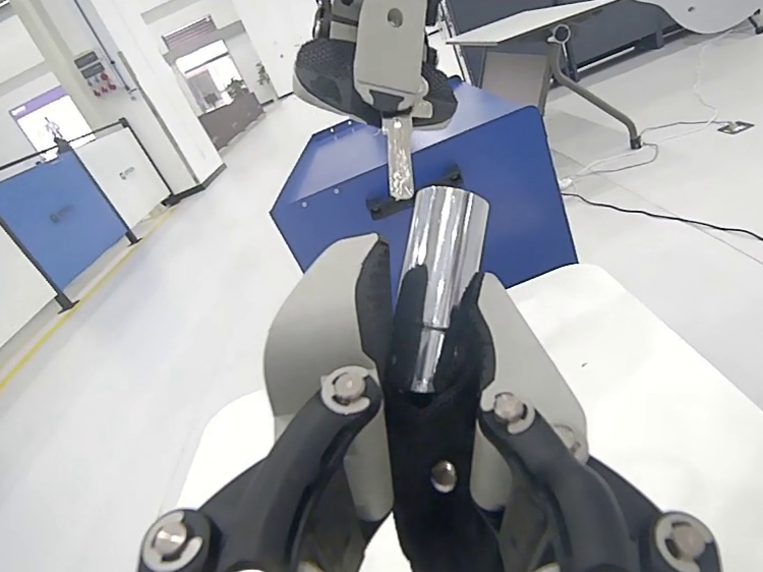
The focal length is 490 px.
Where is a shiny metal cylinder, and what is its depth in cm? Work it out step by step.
Position in the image: (434, 297)
Endpoints: (418, 392), (456, 186)
Apparent size = sqrt((456 - 418)^2 + (392 - 186)^2) = 209 px
Actual size: about 5.3 cm
Depth = focal length * actual size / apparent size = 490 * 5.3 / 209 = 12.4 cm
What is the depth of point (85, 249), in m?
4.279
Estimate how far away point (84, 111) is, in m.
5.208
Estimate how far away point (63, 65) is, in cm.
472.0
